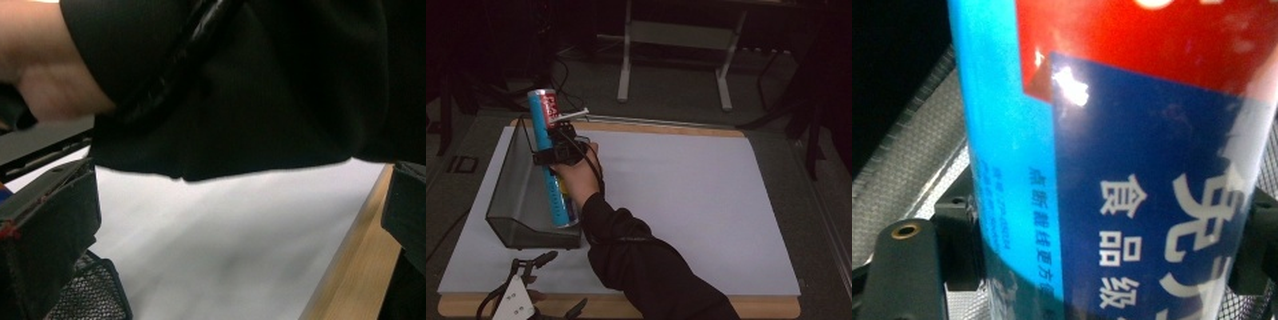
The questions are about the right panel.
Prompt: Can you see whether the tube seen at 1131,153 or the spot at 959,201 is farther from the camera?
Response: the spot at 959,201

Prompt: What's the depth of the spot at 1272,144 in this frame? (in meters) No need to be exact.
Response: 0.22 m

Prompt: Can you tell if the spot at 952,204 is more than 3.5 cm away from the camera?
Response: yes

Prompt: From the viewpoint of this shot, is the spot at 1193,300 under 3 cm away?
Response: no

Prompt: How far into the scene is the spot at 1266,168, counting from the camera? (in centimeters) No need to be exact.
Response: 22 cm

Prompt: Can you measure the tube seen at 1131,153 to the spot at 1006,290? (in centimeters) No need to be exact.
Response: 4 cm

